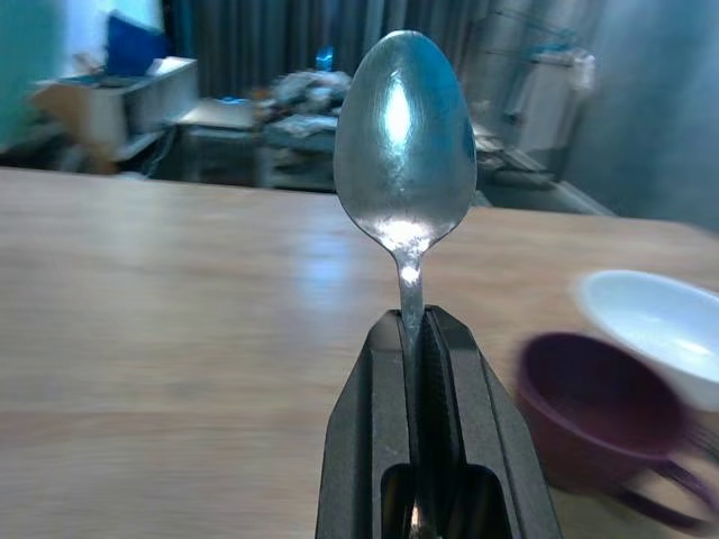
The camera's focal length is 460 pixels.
the spot at (223, 259) depth: 16 in.
the spot at (652, 387) depth: 9 in.
the spot at (455, 434) depth: 3 in.
the spot at (282, 423) depth: 10 in.
the spot at (408, 381) depth: 3 in.
the spot at (402, 44) depth: 5 in.
dist the spot at (652, 387) to the spot at (408, 381): 8 in.
